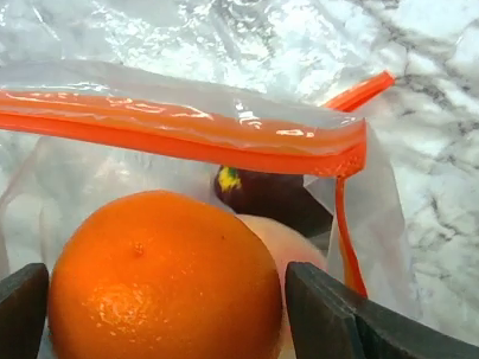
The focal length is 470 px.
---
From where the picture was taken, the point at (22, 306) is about 11 cm away.
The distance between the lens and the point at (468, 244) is 29 cm.
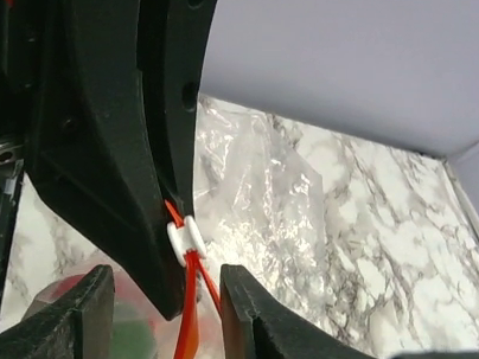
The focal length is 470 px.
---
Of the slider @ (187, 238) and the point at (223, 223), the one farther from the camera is the point at (223, 223).
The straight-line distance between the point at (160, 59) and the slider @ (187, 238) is 6 cm.
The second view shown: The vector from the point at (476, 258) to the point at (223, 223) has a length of 45 cm.
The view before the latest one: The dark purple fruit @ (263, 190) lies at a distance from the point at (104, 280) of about 16 cm.
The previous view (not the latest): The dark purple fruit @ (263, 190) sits 26 cm from the camera.
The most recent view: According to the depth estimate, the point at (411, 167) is 84 cm from the camera.
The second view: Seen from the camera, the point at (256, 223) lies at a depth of 59 cm.
